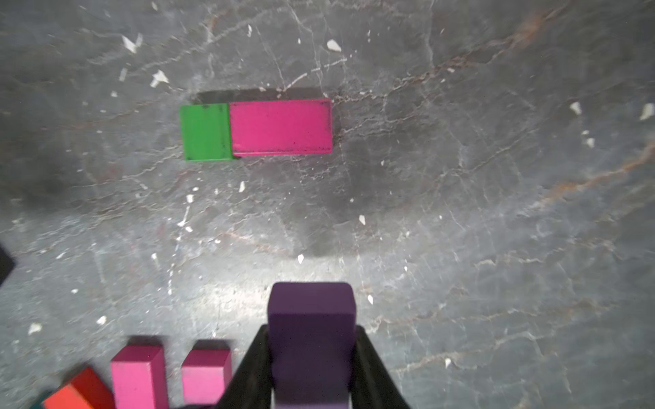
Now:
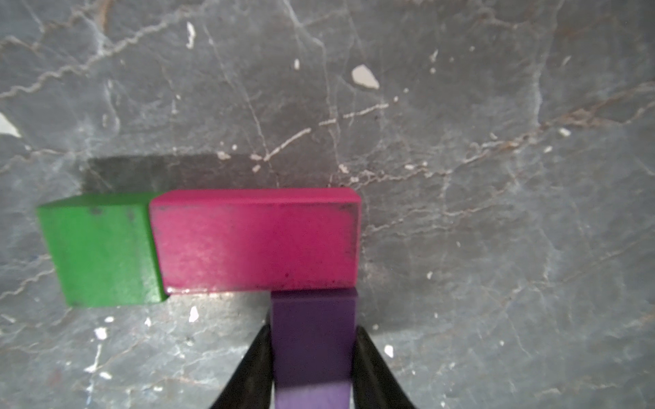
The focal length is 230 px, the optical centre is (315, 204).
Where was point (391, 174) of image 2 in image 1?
[352, 97]
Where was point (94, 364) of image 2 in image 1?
[183, 220]
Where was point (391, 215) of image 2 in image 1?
[354, 122]
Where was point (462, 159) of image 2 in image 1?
[392, 87]
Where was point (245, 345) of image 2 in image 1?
[270, 210]
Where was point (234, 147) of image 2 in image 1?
[268, 84]
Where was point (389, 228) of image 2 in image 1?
[354, 131]
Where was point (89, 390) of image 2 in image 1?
[178, 239]
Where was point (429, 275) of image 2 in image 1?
[382, 163]
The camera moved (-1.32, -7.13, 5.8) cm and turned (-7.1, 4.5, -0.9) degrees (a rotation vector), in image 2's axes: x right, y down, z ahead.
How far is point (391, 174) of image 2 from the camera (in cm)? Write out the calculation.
Match in image 1: (352, 97)
Lens distortion: small, but non-square pixels can throw off triangulation
Estimated depth ~ 8.1 cm
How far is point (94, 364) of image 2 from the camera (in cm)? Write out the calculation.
Match in image 1: (183, 220)
Lens distortion: small, but non-square pixels can throw off triangulation
Estimated depth ~ 9.3 cm
